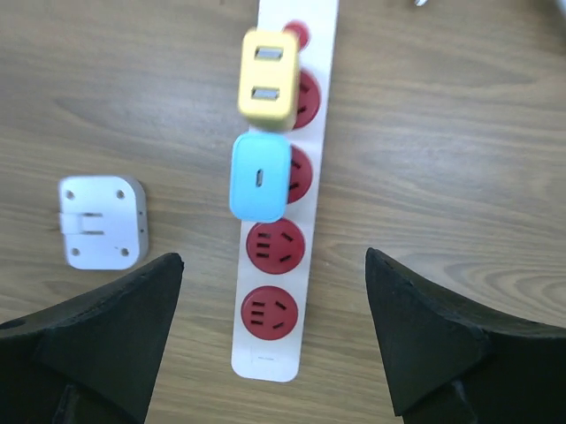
- the white power strip @ (x=260, y=359) depth: 23 centimetres.
- the adapter @ (x=103, y=216) width, estimated: 6 centimetres.
- closer: the adapter @ (x=103, y=216) or the yellow plug: The yellow plug.
- true distance the white power strip @ (x=260, y=359) to the adapter @ (x=103, y=216): 14 centimetres.
